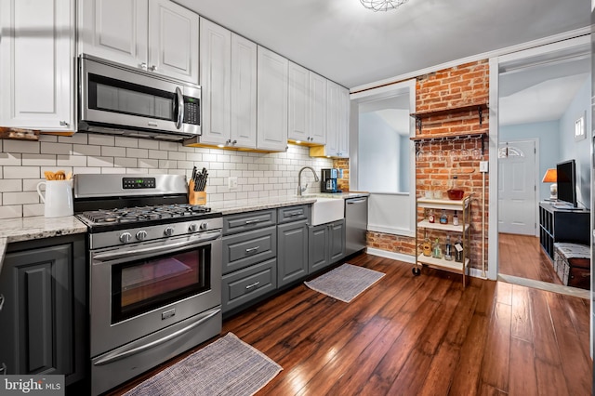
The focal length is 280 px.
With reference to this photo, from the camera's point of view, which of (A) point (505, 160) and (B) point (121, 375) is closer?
(B) point (121, 375)

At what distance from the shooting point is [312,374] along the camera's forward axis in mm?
1658

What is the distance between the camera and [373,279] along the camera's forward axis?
3146 mm

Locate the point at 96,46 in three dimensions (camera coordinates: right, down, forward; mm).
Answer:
(-1299, -981, 1779)

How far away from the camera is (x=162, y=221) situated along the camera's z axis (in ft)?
5.59

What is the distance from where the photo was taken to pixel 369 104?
4582mm

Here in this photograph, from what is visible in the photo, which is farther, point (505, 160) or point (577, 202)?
point (505, 160)

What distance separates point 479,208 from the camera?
127 inches

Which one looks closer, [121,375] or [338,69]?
[121,375]

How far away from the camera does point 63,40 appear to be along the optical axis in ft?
5.47

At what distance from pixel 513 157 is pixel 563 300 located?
4.51 metres

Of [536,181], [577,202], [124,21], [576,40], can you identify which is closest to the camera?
[124,21]

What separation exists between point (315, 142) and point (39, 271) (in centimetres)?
289

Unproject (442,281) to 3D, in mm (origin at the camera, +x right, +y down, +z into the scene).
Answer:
(1634, 940, 3115)

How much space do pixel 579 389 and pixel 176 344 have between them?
237 centimetres

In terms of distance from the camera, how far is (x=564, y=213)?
3.61 metres

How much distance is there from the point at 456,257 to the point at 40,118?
389 cm

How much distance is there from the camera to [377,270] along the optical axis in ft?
11.2

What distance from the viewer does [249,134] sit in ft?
8.94

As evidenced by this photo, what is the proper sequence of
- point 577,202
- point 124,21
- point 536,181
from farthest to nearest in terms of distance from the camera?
1. point 536,181
2. point 577,202
3. point 124,21

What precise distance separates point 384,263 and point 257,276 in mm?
1979

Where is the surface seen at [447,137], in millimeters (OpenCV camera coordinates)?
(1796, -728, 3297)

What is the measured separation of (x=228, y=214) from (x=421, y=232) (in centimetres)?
264
